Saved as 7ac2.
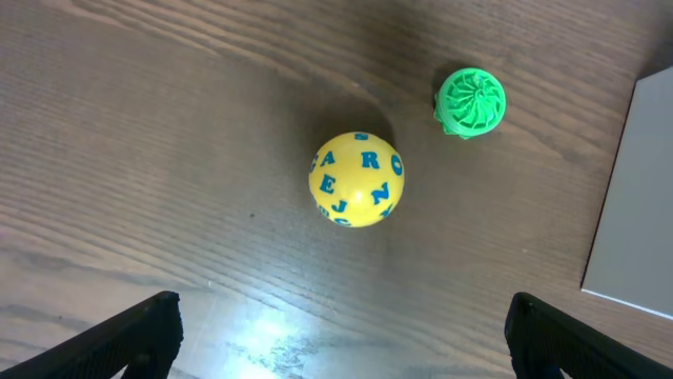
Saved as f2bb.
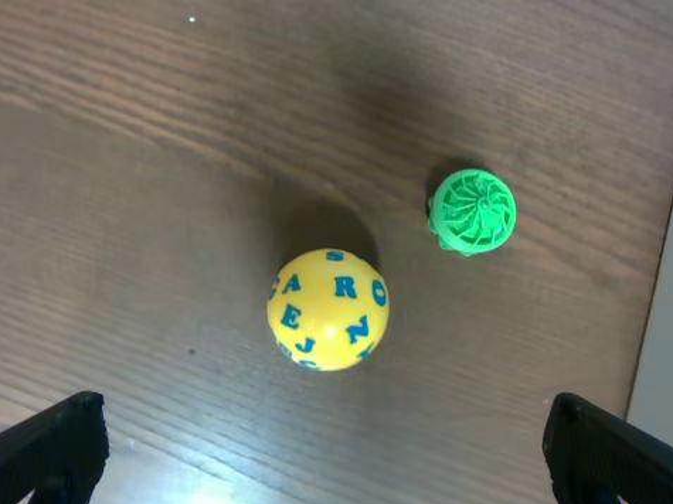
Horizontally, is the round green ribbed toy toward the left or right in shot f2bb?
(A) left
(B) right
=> (B) right
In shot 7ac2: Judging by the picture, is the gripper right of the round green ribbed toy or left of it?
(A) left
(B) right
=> (A) left
